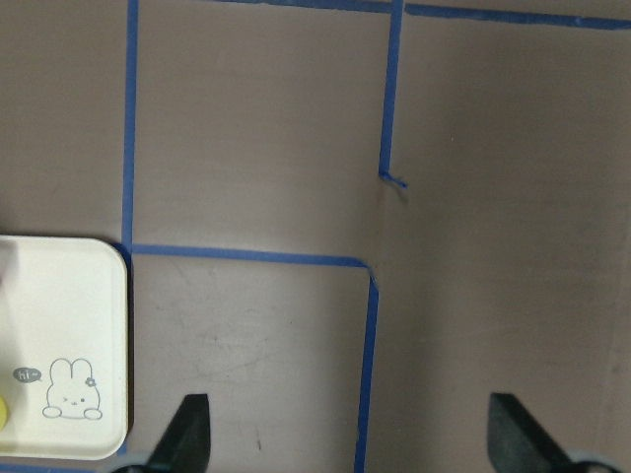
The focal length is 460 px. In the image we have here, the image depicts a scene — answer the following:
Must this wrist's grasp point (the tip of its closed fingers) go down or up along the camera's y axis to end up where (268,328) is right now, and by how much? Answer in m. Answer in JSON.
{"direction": "down", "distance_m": 0.031}

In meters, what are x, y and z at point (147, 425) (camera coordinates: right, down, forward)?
(-0.171, 0.188, 0.459)

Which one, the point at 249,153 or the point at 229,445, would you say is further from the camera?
the point at 229,445

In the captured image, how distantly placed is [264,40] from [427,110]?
16.3 centimetres

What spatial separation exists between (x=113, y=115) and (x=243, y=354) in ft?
0.85

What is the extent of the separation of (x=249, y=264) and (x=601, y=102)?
14.28 inches

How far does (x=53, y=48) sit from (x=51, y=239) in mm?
178

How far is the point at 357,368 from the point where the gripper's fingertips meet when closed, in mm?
300

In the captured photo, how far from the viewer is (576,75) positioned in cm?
42.1

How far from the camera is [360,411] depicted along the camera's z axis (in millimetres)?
455

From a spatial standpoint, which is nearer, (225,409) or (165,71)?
(165,71)

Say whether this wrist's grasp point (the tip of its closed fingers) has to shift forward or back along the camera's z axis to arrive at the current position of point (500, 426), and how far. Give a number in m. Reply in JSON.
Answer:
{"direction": "back", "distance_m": 0.024}

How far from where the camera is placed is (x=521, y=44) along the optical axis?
16.48 inches

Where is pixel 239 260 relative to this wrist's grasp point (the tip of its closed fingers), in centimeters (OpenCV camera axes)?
(-8.8, -3.6, 28.0)

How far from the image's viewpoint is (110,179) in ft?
1.42

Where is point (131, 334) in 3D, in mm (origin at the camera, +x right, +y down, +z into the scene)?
(-182, 94, 448)

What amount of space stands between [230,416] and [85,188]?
263 mm

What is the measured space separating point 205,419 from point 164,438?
0.076 feet

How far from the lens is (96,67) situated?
1.385ft

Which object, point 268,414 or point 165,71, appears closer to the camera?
point 165,71

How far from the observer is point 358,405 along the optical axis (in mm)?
454

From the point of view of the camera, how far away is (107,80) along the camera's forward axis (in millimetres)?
423

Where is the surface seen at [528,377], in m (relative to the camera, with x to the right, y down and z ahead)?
(0.208, 0.138, 0.450)

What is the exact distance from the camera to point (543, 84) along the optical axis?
0.42 m

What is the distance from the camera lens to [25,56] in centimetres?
42.1
